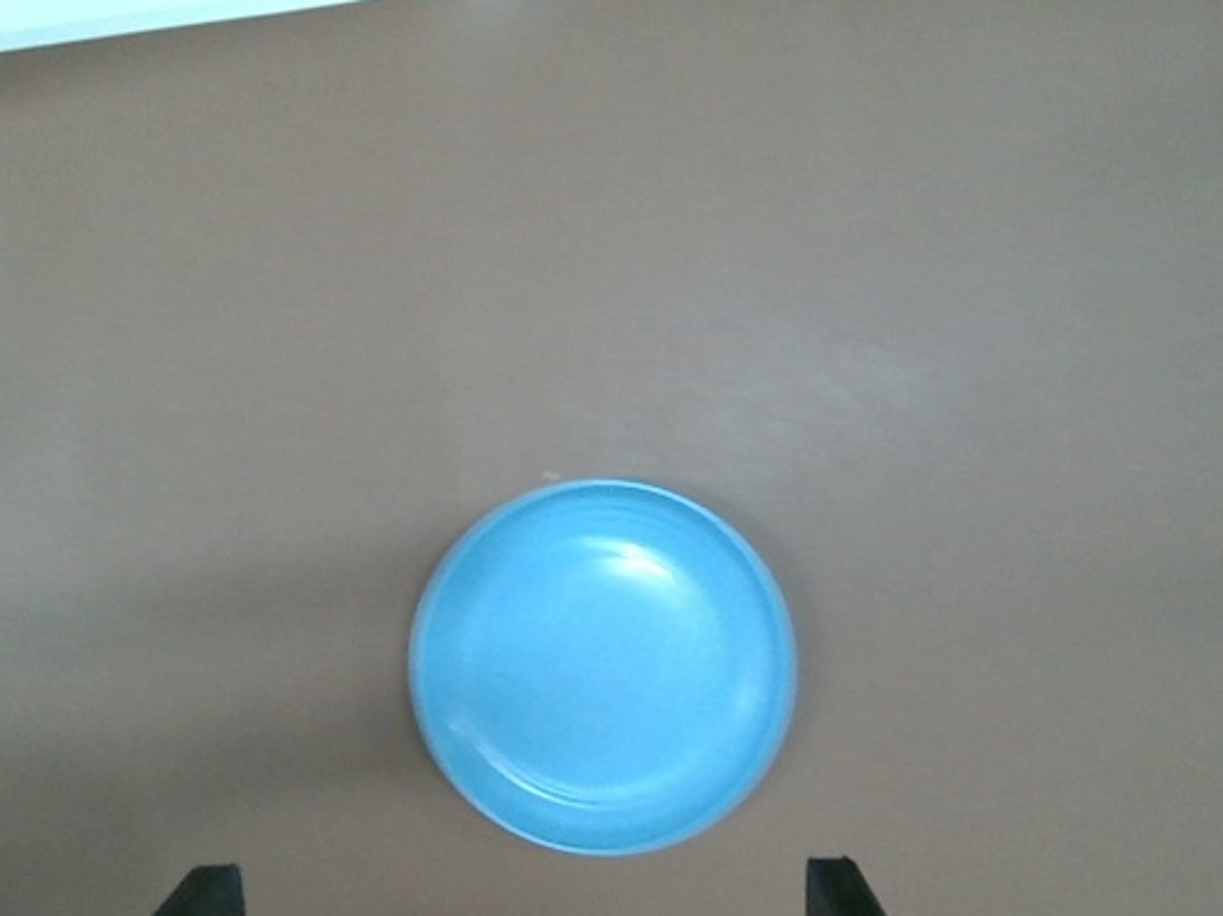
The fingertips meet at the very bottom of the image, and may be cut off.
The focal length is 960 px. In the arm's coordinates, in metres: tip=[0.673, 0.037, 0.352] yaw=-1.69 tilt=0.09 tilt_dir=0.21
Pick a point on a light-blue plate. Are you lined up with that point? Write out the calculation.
Light-blue plate: at (601, 656)
Going straight down, the gripper lands at: (582, 621)
Error right in the image: about 0.009 m
Error up in the image: about -0.019 m
Image right, in the arm's axes = (cos(yaw), sin(yaw)) = (cos(-1.69), sin(-1.69)) = (-0.119, -0.993)
Image up, in the arm's axes = (-sin(yaw), cos(yaw)) = (0.993, -0.119)
Move = error right * image right + error up * image up = 0.009 * (-0.119, -0.993) + (-0.019) * (0.993, -0.119) = (-0.020, -0.007) m
Goal = tip + move = (0.673, 0.037) + (-0.020, -0.007) = (0.653, 0.030) m
Distance to move = sqrt((-0.020)^2 + (-0.007)^2) = 0.021 m
Lined up (within 0.02 m)? 0.021 >= 0.02, so no
